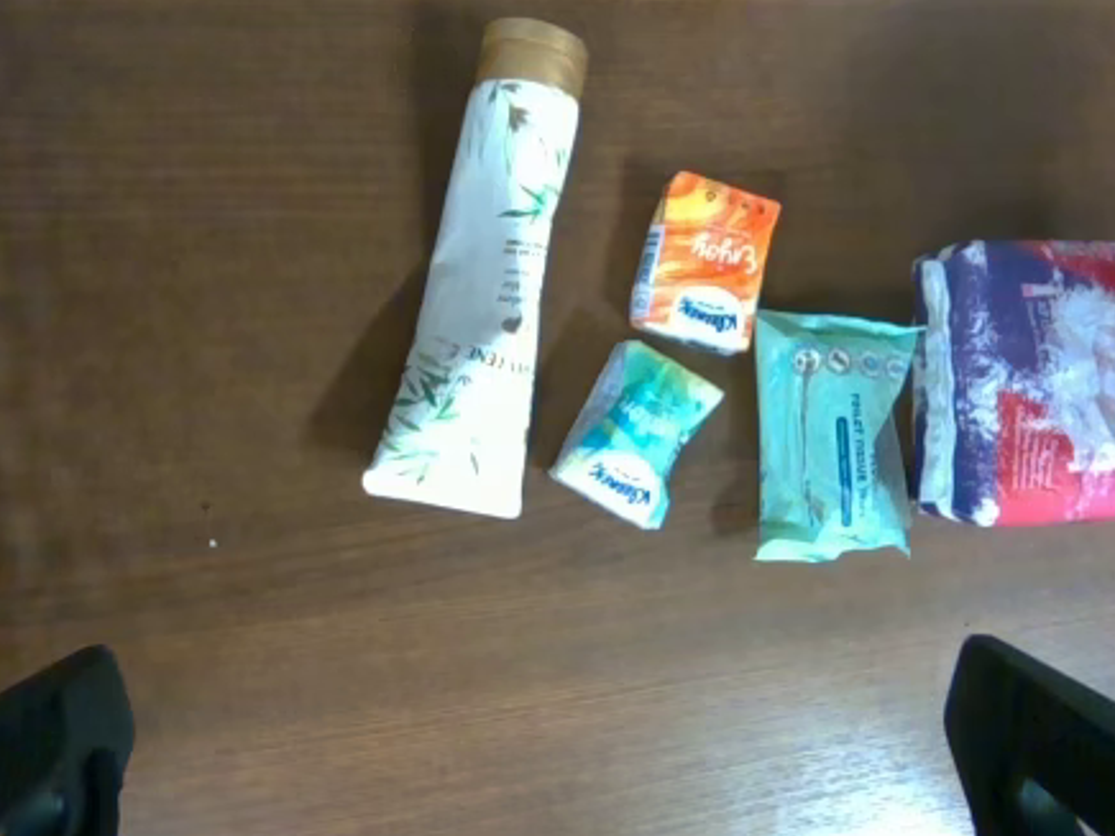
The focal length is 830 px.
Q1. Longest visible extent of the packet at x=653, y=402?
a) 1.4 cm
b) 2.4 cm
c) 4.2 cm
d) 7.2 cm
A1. d

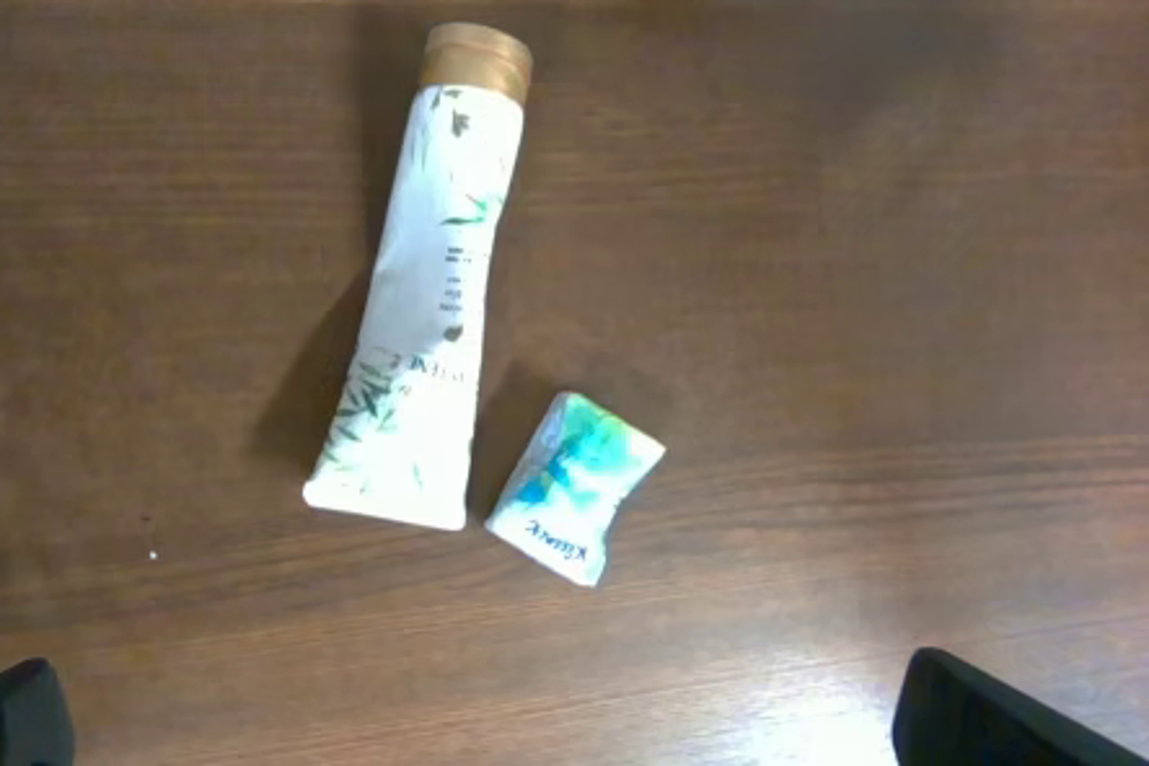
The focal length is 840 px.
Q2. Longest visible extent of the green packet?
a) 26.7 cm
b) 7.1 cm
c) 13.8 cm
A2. b

